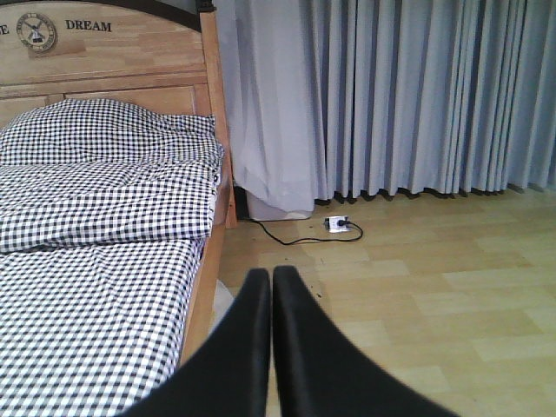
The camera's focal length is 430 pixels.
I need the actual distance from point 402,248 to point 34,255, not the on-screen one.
About 1468 mm, straight-line.
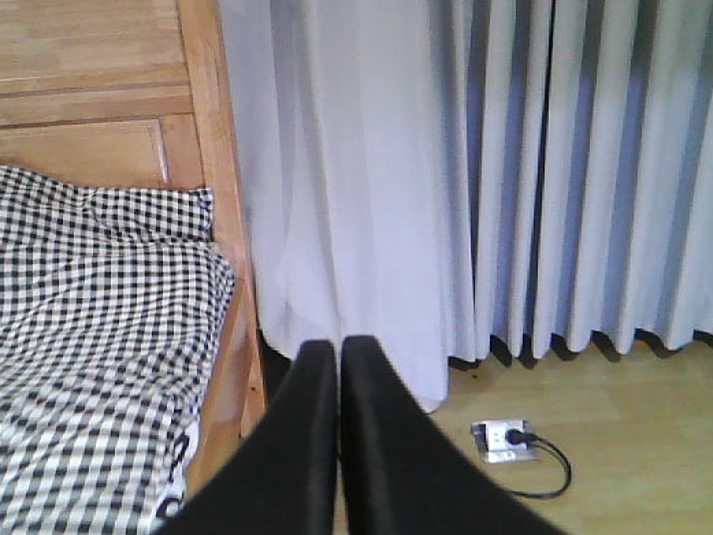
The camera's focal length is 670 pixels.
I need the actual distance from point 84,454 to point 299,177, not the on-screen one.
About 785 mm, straight-line.
